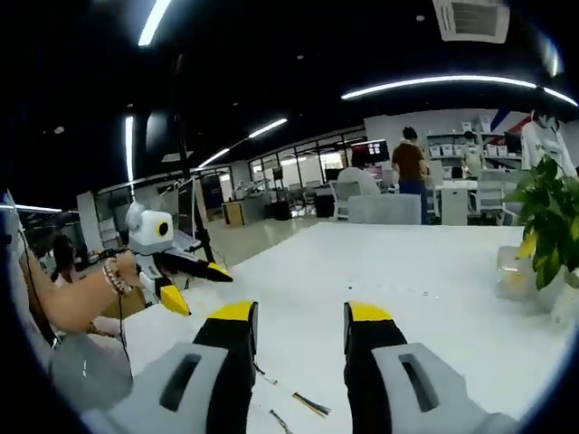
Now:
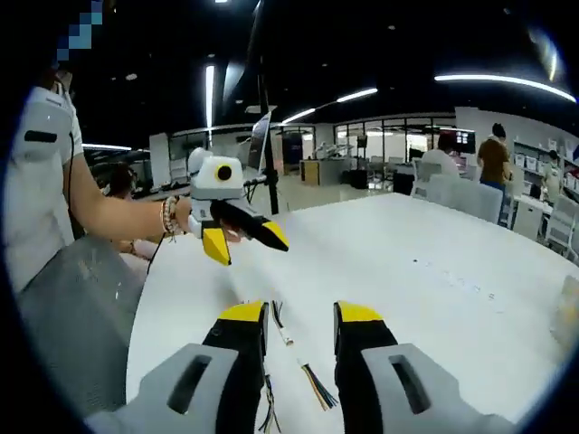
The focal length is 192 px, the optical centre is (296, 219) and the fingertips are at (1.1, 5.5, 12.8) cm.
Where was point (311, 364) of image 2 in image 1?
[299, 392]
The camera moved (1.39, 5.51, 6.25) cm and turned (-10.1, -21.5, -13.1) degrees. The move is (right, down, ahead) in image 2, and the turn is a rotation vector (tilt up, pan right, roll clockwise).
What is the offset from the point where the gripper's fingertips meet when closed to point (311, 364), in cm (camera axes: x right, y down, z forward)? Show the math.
In image 1: (299, 392)
Lens distortion: too large to triangulate
Depth by eye ≈ 18.7 cm
Right of the camera ≈ 1.9 cm
Down from the camera ≈ 18.0 cm
Offset = (right, down, depth) - fingertips = (1.9, 18.0, 18.7) - (1.1, 5.5, 12.8) = (0.8, 12.5, 5.9) cm
Between the fingers? no
